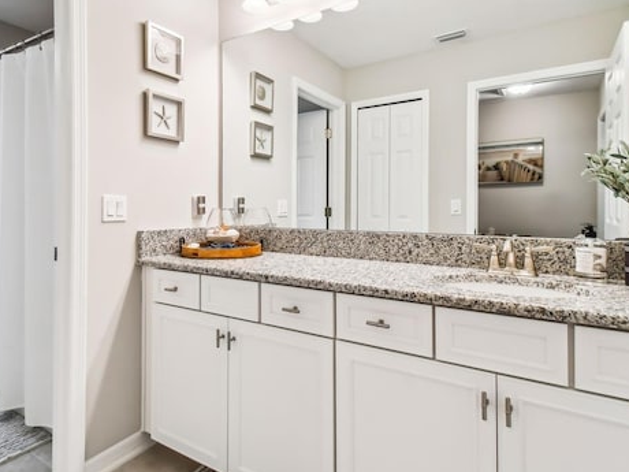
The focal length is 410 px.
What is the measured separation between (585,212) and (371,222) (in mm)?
781

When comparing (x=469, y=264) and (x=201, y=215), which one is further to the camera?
(x=201, y=215)

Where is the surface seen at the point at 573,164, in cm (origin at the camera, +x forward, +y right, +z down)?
(154, 90, -25)

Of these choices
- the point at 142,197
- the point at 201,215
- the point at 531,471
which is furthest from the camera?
the point at 201,215

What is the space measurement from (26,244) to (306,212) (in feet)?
4.51

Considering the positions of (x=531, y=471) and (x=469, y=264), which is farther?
(x=469, y=264)

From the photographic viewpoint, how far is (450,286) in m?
1.28

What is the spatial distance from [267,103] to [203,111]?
0.35 m

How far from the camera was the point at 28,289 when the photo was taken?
6.17ft

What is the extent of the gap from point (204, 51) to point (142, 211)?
0.95m

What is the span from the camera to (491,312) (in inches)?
43.1

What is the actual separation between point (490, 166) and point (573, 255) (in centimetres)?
42

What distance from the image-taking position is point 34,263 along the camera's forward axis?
189 cm

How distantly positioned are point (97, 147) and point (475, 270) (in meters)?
1.57

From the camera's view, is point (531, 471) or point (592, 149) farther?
point (592, 149)

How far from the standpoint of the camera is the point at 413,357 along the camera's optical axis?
1203 mm

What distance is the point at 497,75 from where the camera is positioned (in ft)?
5.40

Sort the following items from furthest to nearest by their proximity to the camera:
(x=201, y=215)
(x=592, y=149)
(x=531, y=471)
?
1. (x=201, y=215)
2. (x=592, y=149)
3. (x=531, y=471)

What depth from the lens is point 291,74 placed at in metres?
2.09

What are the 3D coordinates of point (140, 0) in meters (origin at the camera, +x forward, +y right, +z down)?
(1.78, -0.79, -1.07)

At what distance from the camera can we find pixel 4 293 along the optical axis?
2.00 m

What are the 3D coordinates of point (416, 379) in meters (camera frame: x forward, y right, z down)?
(1.20, 0.28, 0.40)

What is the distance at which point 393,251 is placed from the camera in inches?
72.4
